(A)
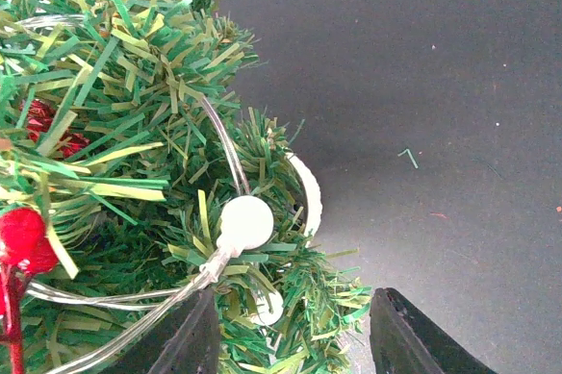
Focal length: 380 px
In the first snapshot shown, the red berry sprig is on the left.
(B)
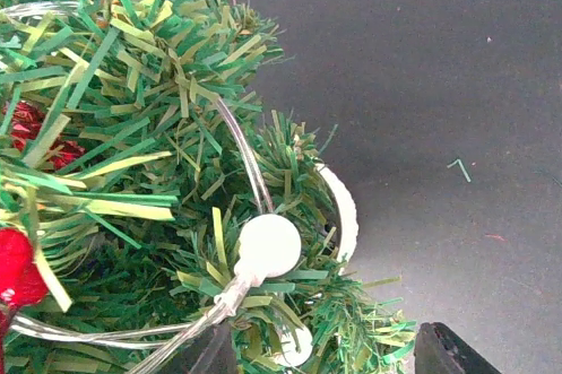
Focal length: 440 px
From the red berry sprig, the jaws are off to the right as seen in the photo.
